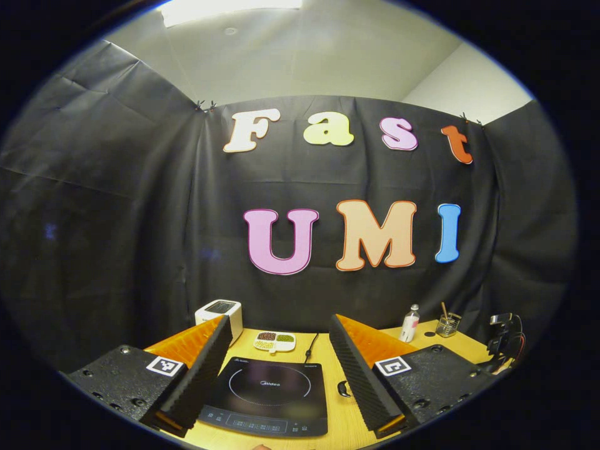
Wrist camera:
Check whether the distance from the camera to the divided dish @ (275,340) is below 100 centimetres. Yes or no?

Yes.

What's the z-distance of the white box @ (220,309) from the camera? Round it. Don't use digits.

Sixty centimetres.

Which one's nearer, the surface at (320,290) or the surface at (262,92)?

The surface at (320,290).

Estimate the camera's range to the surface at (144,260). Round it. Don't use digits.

Fifty-seven centimetres.

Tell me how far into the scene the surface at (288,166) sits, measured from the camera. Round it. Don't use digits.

Seventy-six centimetres.

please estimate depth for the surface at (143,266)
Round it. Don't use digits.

Fifty-six centimetres.

